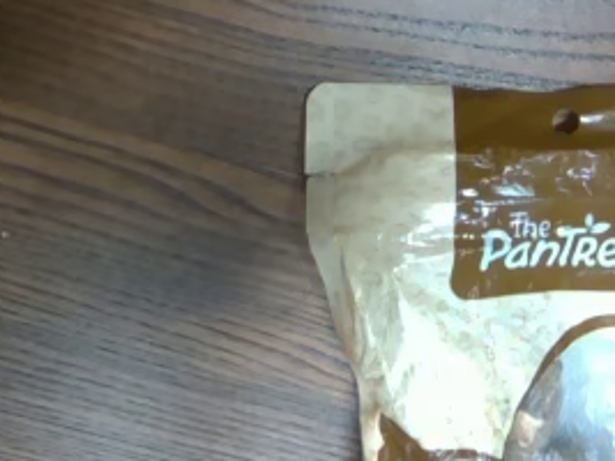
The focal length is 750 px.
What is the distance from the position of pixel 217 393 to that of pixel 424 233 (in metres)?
0.09

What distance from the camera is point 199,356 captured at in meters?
0.25

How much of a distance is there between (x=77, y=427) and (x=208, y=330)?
0.06m

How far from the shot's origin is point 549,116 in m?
0.22

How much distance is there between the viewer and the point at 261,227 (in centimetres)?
23.7

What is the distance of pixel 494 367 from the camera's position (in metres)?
0.23

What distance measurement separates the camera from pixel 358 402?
0.26m

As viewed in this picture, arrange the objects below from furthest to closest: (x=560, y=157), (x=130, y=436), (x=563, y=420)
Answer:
(x=130, y=436) → (x=563, y=420) → (x=560, y=157)

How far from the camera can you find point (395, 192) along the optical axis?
0.707ft

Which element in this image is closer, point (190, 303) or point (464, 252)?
point (464, 252)

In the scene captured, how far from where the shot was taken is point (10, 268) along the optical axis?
23.9 centimetres

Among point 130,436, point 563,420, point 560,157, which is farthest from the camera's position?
point 130,436

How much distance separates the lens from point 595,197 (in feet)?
0.71

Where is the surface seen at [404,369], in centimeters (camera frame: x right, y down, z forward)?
(2.8, 4.1, 22.3)

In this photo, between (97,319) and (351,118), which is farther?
(97,319)

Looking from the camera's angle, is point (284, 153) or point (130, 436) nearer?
point (284, 153)

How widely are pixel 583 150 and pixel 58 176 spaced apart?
15.8cm

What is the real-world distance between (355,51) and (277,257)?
2.72 inches

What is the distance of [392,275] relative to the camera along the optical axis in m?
0.22

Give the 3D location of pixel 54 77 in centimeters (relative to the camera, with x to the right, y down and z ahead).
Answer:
(-7.6, -4.6, 22.0)

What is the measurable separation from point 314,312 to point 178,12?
104mm

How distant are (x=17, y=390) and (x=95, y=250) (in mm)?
59

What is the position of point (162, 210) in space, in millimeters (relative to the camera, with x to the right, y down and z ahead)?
(-46, -6, 235)
